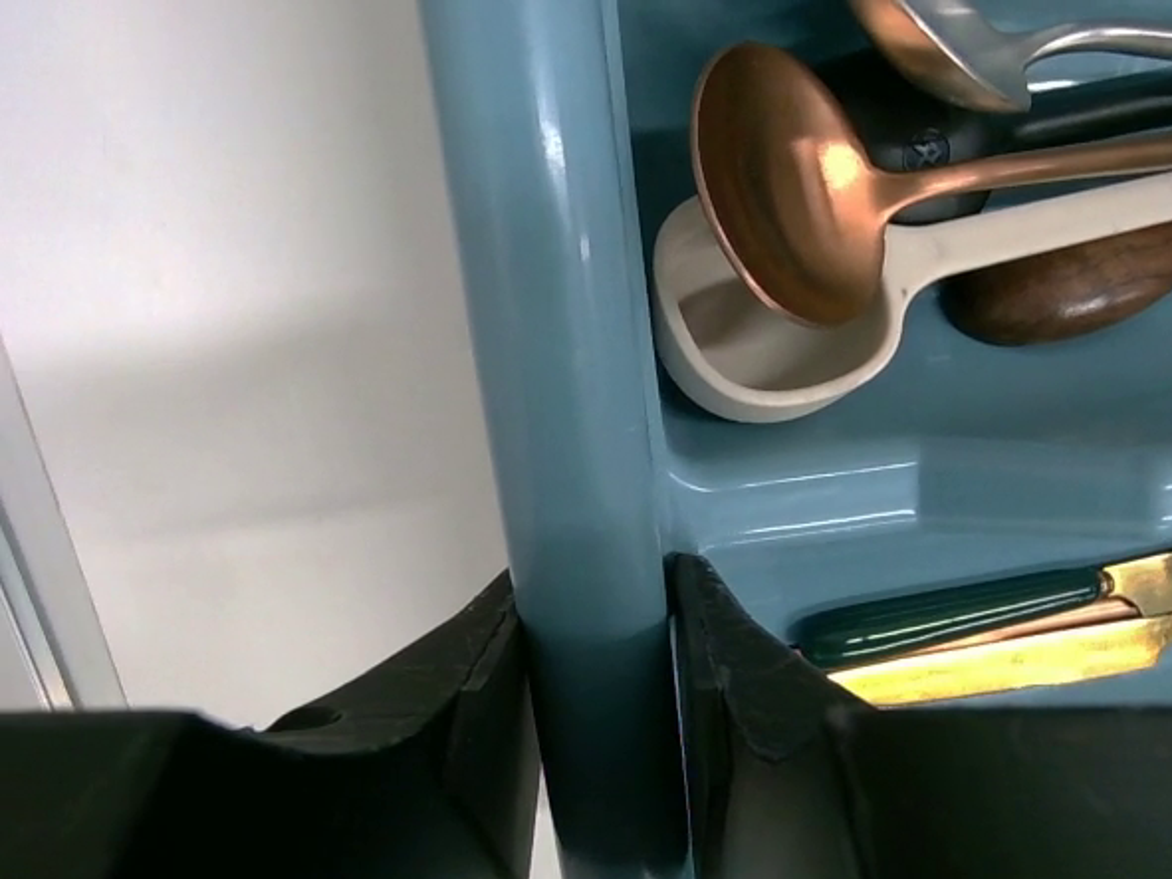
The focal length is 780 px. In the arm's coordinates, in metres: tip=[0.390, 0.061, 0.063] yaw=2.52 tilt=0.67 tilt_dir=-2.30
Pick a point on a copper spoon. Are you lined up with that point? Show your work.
Copper spoon: at (794, 189)
Going straight down, the gripper lands at: (609, 571)
Offset right in the picture ≈ 0.035 m
Offset up in the picture ≈ 0.071 m
Picture right, in the arm's axes = (cos(yaw), sin(yaw)) = (cos(2.52), sin(2.52)) = (-0.813, 0.582)
Picture up, in the arm's axes = (-sin(yaw), cos(yaw)) = (-0.582, -0.813)
Move = offset right * picture right + offset up * picture up = 0.035 * (-0.813, 0.582) + 0.071 * (-0.582, -0.813) = (-0.070, -0.037) m
Goal = tip + move = (0.390, 0.061) + (-0.070, -0.037) = (0.320, 0.024) m
Distance to move = sqrt((-0.070)^2 + (-0.037)^2) = 0.079 m
Lined up (within 0.02 m)? 0.079 >= 0.02, so no
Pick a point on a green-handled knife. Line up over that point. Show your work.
Green-handled knife: at (972, 618)
Going straight down, the gripper lands at: (609, 571)
Offset right in the picture ≈ 0.091 m
Offset up in the picture ≈ -0.026 m
Picture right, in the arm's axes = (cos(yaw), sin(yaw)) = (cos(2.52), sin(2.52)) = (-0.813, 0.582)
Picture up, in the arm's axes = (-sin(yaw), cos(yaw)) = (-0.582, -0.813)
Move = offset right * picture right + offset up * picture up = 0.091 * (-0.813, 0.582) + (-0.026) * (-0.582, -0.813) = (-0.059, 0.074) m
Goal = tip + move = (0.390, 0.061) + (-0.059, 0.074) = (0.331, 0.135) m
Distance to move = sqrt((-0.059)^2 + 0.074^2) = 0.095 m
Lined up before moving (within 0.02 m)? 0.095 >= 0.02, so no
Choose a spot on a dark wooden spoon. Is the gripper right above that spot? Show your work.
Dark wooden spoon: at (1083, 282)
Going straight down, the gripper lands at: (609, 571)
Offset right in the picture ≈ 0.102 m
Offset up in the picture ≈ 0.055 m
Picture right, in the arm's axes = (cos(yaw), sin(yaw)) = (cos(2.52), sin(2.52)) = (-0.813, 0.582)
Picture up, in the arm's axes = (-sin(yaw), cos(yaw)) = (-0.582, -0.813)
Move = offset right * picture right + offset up * picture up = 0.102 * (-0.813, 0.582) + 0.055 * (-0.582, -0.813) = (-0.115, 0.015) m
Goal = tip + move = (0.390, 0.061) + (-0.115, 0.015) = (0.275, 0.076) m
Distance to move = sqrt((-0.115)^2 + 0.015^2) = 0.116 m
Lined up (within 0.02 m)? 0.116 >= 0.02, so no
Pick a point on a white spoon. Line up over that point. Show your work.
White spoon: at (764, 358)
Going straight down, the gripper lands at: (609, 571)
Offset right in the picture ≈ 0.033 m
Offset up in the picture ≈ 0.040 m
Picture right, in the arm's axes = (cos(yaw), sin(yaw)) = (cos(2.52), sin(2.52)) = (-0.813, 0.582)
Picture up, in the arm's axes = (-sin(yaw), cos(yaw)) = (-0.582, -0.813)
Move = offset right * picture right + offset up * picture up = 0.033 * (-0.813, 0.582) + 0.040 * (-0.582, -0.813) = (-0.050, -0.013) m
Goal = tip + move = (0.390, 0.061) + (-0.050, -0.013) = (0.340, 0.048) m
Distance to move = sqrt((-0.050)^2 + (-0.013)^2) = 0.052 m
Lined up before moving (within 0.02 m)? 0.052 >= 0.02, so no
